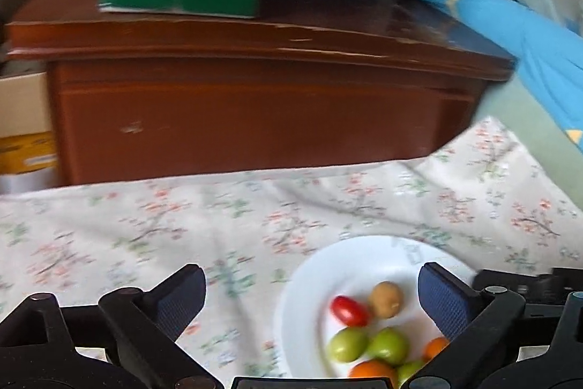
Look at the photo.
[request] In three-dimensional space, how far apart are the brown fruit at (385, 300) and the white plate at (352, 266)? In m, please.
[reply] Approximately 0.049 m
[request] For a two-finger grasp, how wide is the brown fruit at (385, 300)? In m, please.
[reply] Approximately 0.027 m
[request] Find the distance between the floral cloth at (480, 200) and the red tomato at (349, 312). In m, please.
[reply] Approximately 0.246 m
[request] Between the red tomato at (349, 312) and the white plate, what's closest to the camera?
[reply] The red tomato
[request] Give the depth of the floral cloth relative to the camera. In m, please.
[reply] Approximately 0.441 m
